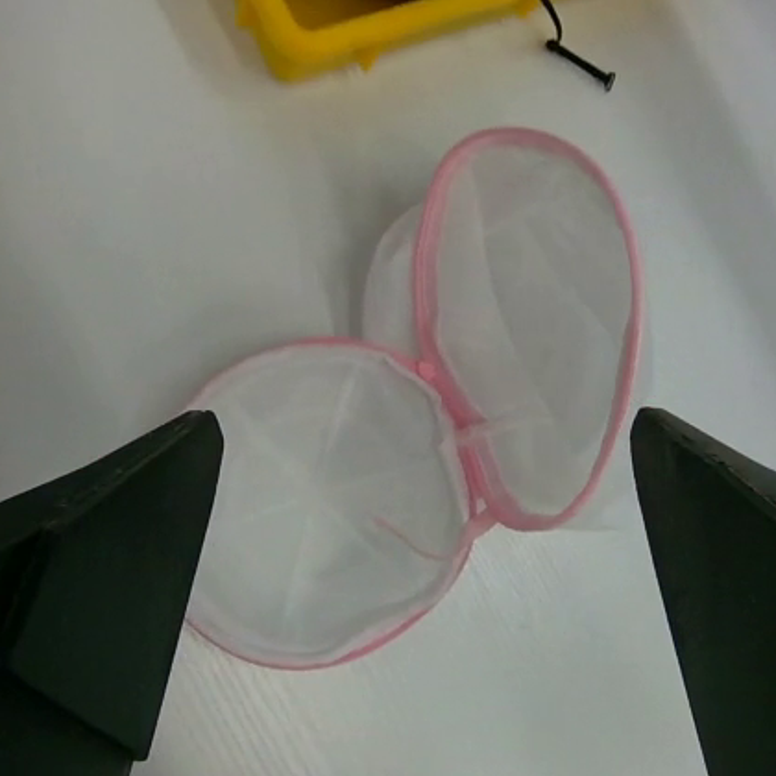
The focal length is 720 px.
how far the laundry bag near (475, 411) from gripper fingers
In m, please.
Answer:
0.229 m.
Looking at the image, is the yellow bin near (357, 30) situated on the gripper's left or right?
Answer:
Left.
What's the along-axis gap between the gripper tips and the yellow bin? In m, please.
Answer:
0.272 m.
